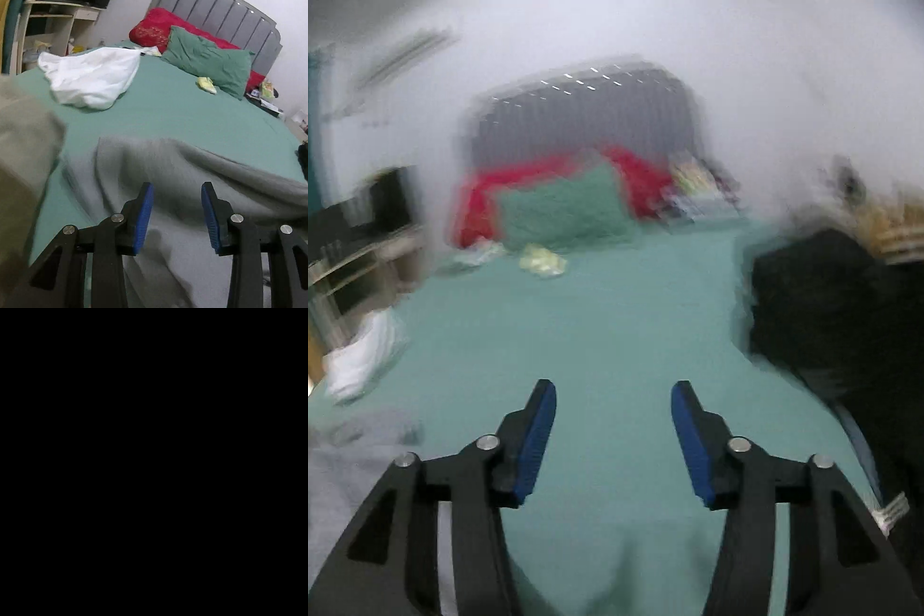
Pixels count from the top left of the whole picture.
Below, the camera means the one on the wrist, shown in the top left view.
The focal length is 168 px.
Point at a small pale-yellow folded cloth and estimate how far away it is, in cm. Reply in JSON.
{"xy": [207, 84], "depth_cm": 84.5}
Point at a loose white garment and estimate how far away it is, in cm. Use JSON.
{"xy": [90, 79], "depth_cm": 32.5}
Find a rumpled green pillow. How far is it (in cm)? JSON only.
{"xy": [207, 60], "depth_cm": 101.2}
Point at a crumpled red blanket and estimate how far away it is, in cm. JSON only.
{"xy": [152, 30], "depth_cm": 107.0}
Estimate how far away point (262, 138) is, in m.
0.648
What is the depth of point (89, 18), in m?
1.096
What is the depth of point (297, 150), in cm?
82.4
